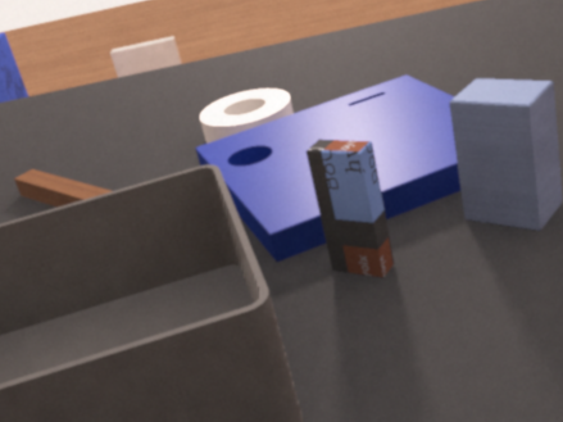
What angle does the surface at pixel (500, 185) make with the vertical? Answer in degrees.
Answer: ~0°
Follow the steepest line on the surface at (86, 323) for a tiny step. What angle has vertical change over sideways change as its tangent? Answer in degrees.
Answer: ~0°
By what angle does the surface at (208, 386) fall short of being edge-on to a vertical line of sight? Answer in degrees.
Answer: ~0°
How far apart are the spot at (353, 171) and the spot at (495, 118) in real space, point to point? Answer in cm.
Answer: ~7.3 cm
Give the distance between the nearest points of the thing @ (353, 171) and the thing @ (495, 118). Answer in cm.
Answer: ~5.0 cm
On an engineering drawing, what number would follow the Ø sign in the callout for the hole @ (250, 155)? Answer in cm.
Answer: ~2.9 cm
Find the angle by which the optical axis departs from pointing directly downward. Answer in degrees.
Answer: ~63°
